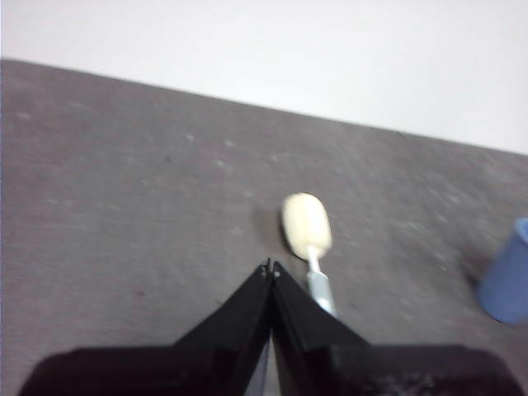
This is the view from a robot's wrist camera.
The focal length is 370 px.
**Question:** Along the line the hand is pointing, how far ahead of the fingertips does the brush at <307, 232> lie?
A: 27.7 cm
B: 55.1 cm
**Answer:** A: 27.7 cm

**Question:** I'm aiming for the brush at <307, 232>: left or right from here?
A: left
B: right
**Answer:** B: right

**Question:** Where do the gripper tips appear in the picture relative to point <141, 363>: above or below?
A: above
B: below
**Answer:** A: above

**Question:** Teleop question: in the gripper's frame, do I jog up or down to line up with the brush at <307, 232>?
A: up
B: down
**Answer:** B: down

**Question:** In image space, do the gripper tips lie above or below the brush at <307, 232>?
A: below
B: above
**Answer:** A: below

